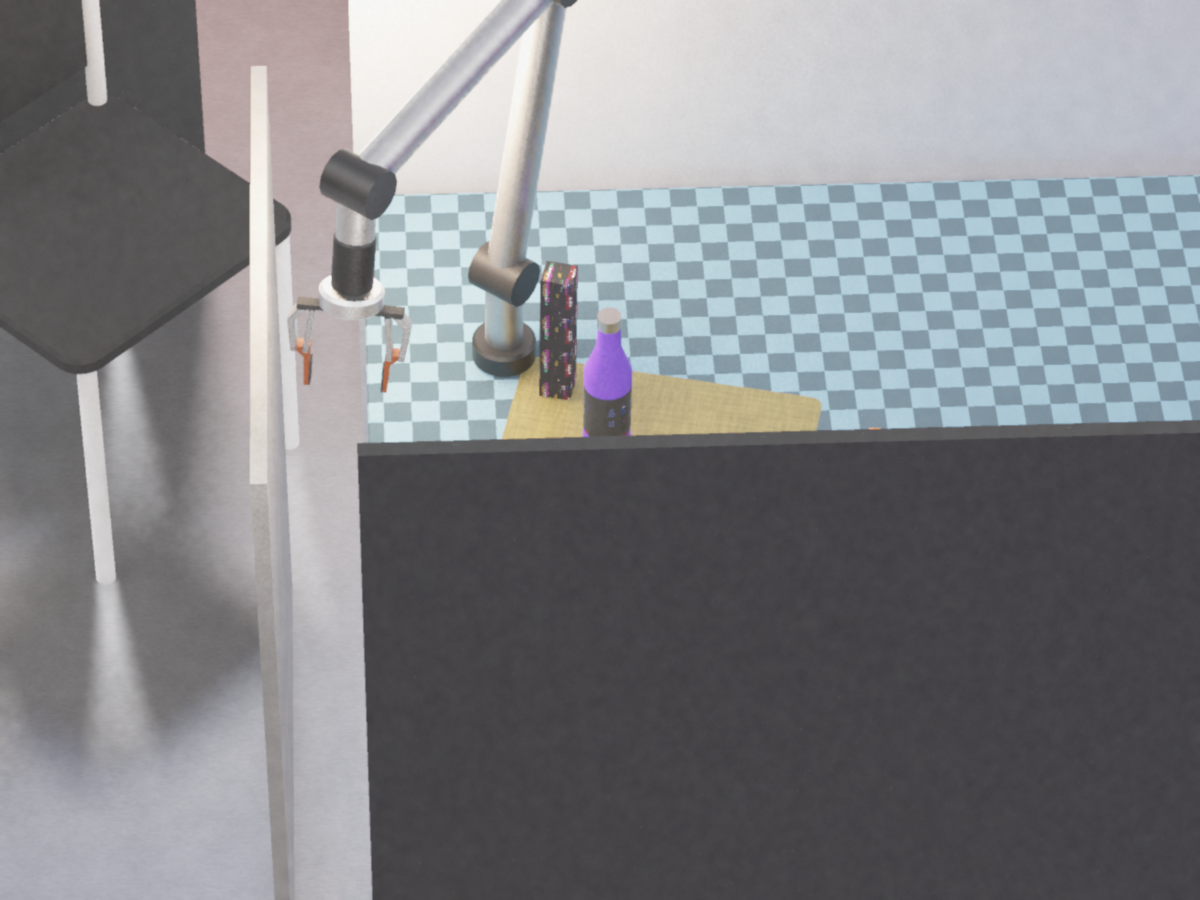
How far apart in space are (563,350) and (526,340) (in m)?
0.102

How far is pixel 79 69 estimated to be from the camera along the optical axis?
6.441 meters

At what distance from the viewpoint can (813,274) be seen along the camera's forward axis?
5.812 meters

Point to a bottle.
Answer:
(607, 381)

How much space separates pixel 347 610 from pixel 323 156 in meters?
0.995

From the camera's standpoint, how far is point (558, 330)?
5.553m

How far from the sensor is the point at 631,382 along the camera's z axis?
5.490 m

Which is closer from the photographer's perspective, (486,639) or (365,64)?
(486,639)

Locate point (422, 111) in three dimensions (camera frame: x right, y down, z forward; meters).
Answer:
(-0.211, -0.402, 5.227)

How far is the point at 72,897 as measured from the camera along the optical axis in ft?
19.836

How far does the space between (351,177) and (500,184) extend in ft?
1.199

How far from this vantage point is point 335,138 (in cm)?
715.2

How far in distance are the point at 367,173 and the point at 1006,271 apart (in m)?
1.041

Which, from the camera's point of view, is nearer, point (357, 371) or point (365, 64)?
point (365, 64)

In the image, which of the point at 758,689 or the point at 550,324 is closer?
the point at 758,689

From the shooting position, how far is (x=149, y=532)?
257.10 inches

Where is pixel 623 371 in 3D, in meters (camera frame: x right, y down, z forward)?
(0.029, -0.097, 5.462)

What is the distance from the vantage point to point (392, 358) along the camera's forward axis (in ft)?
17.472
